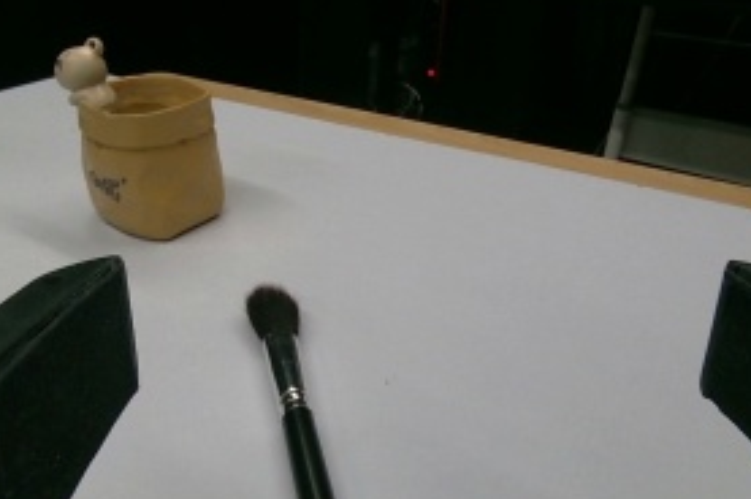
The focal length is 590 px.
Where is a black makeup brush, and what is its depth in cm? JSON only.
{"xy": [272, 310], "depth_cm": 25.9}
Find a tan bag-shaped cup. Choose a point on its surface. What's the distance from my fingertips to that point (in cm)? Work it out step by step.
Where the fingertips would meet: at (411, 289), depth ≈ 11.2 cm
Tan bag-shaped cup: at (153, 166), depth ≈ 31.9 cm
Forward = object depth - fingertip depth = 31.9 - 11.2 = 20.7 cm
Right of the fingertips ≈ -12.4 cm
Down from the fingertips ≈ -5.4 cm
Distance = √(forward² + right² + down²) = √(20.7² + (-12.4)² + (-5.4)²) = 24.7 cm
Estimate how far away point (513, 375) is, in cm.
24.6
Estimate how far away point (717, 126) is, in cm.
150.2
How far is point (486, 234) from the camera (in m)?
0.350
